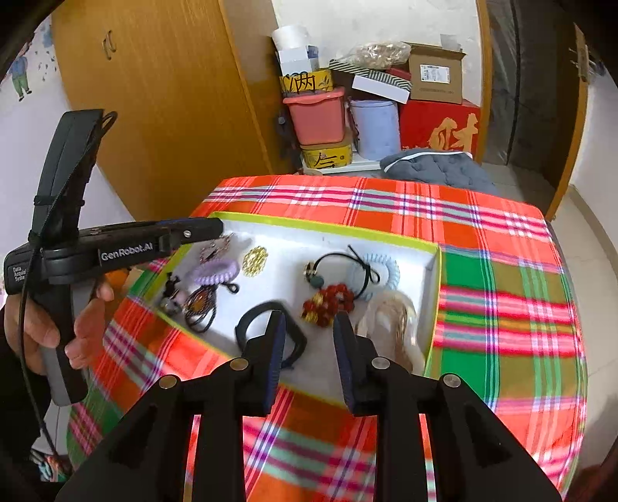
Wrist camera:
The actual distance between the wardrobe located at <162, 108> and point <214, 102> is close to eight inches.
Along the optical axis, point <152, 107> is offset behind point <255, 305> by twelve inches.
The wardrobe located at <162, 108> appears at a camera distance of twenty-one inches.
